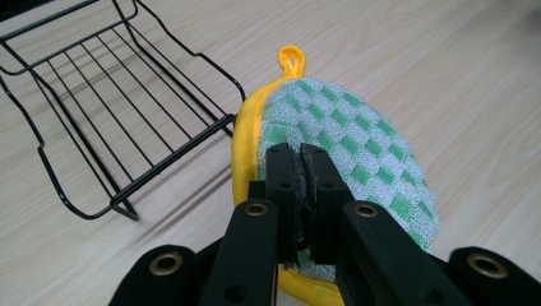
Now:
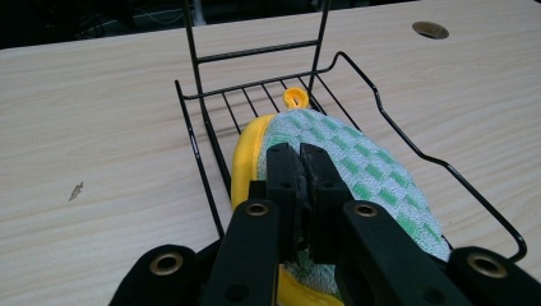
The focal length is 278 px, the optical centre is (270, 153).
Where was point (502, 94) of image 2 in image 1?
out of view
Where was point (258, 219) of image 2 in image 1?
on the gripper
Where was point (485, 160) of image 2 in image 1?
[277, 46]
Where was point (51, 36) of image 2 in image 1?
out of view
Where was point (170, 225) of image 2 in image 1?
[37, 170]
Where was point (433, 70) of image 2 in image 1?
out of view
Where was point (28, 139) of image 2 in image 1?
out of view
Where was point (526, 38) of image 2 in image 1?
out of view
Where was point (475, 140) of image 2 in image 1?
[270, 34]
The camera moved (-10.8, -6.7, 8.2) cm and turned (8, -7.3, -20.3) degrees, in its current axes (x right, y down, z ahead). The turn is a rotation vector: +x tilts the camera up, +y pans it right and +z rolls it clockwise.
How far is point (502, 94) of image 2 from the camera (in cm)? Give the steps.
In image 1: out of view, so can't triangulate
Depth ≈ 30.0 cm
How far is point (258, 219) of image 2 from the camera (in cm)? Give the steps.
In image 1: it moves with the camera, so can't triangulate
Depth ≈ 6.7 cm
